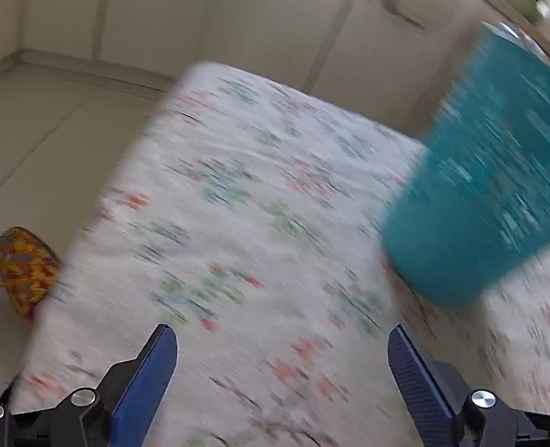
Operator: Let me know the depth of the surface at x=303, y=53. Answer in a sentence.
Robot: The depth of the surface at x=303, y=53 is 942 mm.
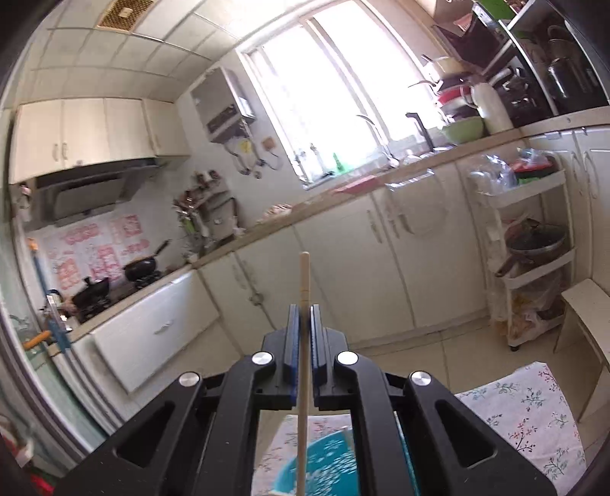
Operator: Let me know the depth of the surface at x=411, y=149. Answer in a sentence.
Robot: The depth of the surface at x=411, y=149 is 1217 mm.
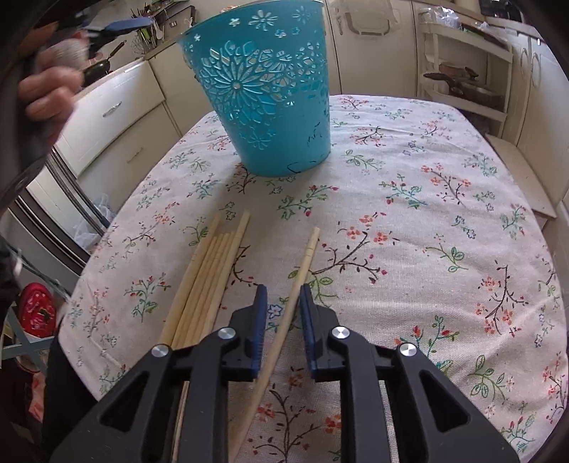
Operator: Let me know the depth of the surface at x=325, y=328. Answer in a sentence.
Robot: The depth of the surface at x=325, y=328 is 81 mm.
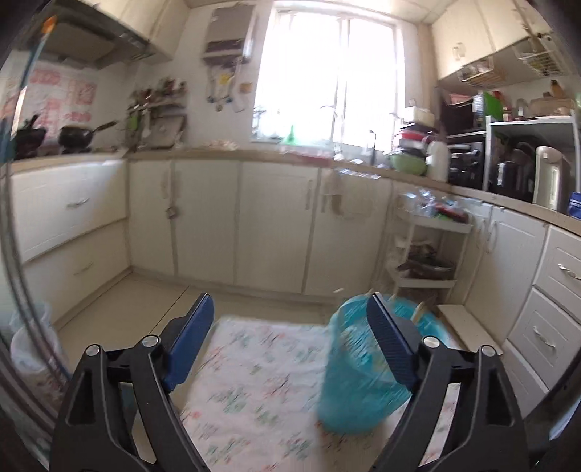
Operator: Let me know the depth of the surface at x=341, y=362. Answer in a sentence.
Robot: The depth of the surface at x=341, y=362 is 172 mm.
